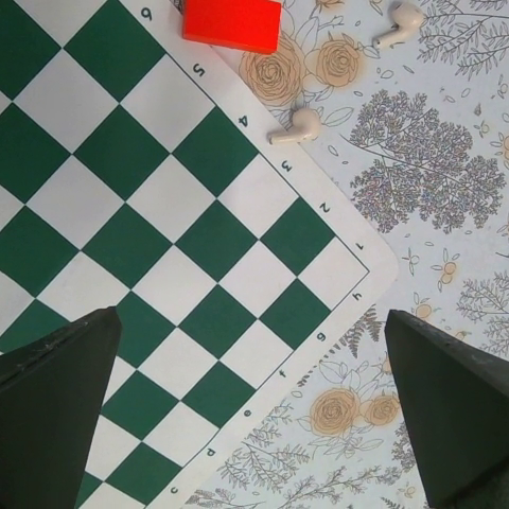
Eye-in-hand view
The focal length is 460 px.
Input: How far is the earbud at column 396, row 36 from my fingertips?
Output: 21.3 cm
